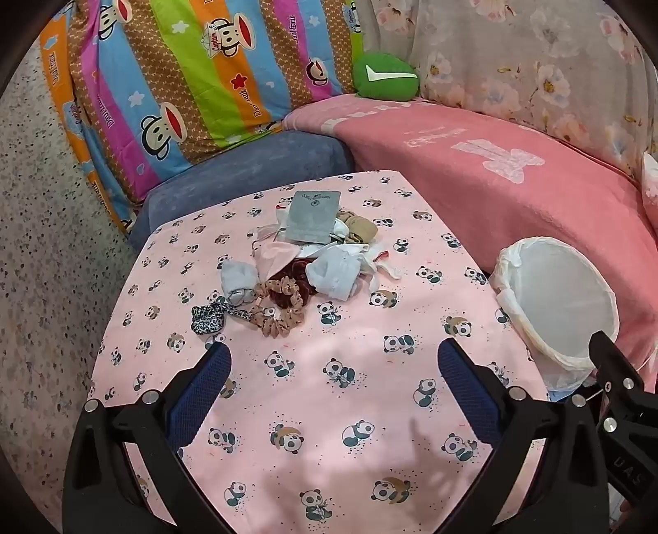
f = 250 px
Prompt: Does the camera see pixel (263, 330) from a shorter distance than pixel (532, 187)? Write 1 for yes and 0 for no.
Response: 1

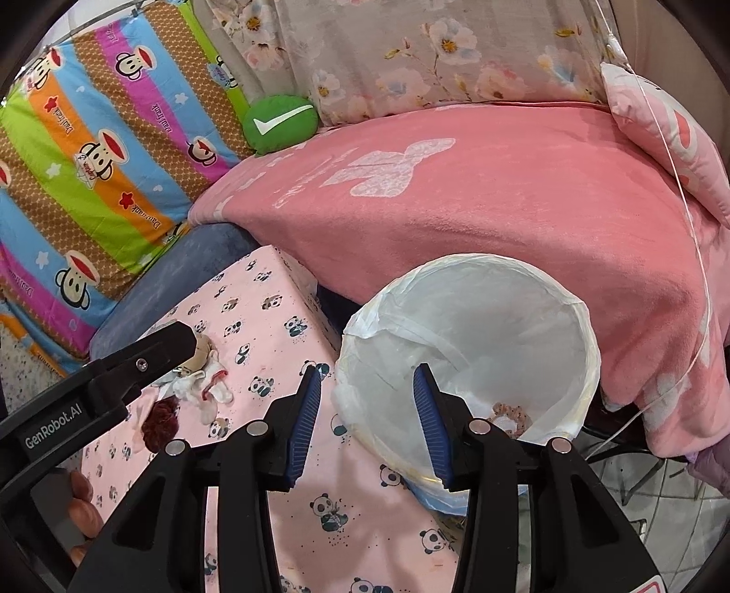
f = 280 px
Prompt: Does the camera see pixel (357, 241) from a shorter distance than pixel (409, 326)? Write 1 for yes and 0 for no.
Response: 0

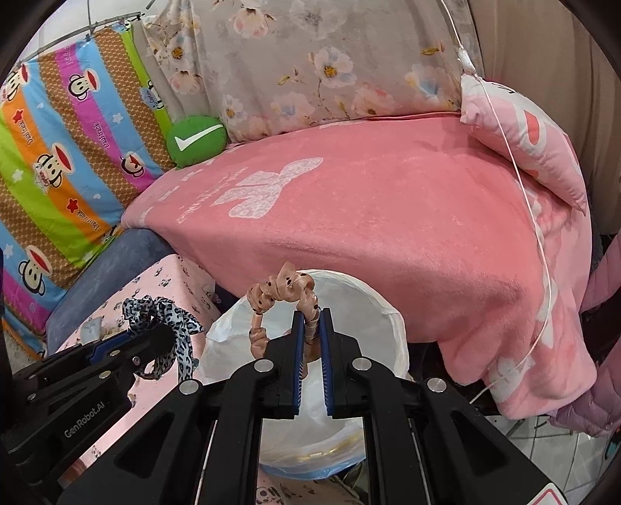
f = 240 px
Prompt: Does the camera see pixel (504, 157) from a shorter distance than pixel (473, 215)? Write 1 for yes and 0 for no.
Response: 0

